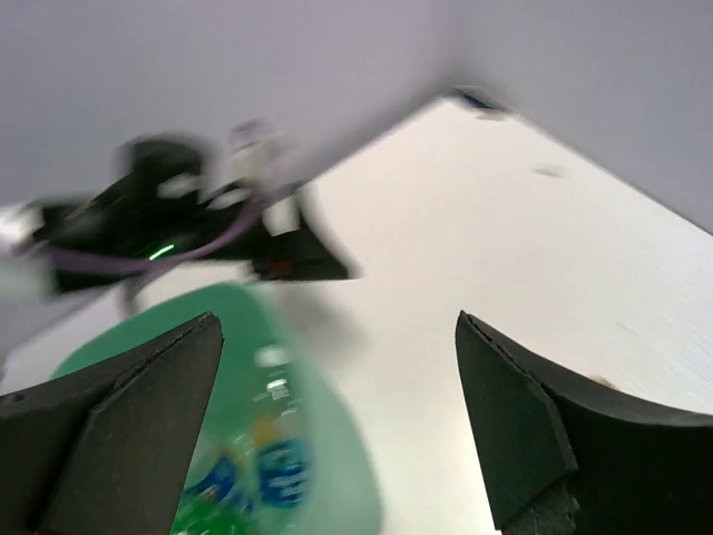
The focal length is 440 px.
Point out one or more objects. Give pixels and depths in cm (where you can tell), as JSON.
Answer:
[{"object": "bottles", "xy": [279, 468], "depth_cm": 41.7}, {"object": "bin", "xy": [345, 457]}]

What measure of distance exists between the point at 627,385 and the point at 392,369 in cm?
25.9

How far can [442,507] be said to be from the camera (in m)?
0.449

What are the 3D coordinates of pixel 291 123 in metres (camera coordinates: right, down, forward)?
(-0.113, -0.260, 0.750)

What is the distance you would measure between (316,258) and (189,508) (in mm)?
264

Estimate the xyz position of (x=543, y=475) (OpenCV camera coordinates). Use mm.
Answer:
(35, 37, 80)

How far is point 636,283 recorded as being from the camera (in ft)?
1.689

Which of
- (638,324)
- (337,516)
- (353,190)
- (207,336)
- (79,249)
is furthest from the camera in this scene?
(353,190)

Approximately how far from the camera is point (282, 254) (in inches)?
17.66

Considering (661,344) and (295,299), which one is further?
(295,299)

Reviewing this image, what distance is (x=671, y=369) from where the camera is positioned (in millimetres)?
456

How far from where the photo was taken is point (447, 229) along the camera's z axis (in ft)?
2.091

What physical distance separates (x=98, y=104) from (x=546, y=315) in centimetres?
64.2

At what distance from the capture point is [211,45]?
1.994ft

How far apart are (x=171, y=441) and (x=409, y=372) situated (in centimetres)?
44.9

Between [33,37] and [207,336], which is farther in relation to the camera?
[33,37]

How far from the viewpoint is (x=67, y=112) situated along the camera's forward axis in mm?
565

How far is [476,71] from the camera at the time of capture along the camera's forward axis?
70.7 centimetres
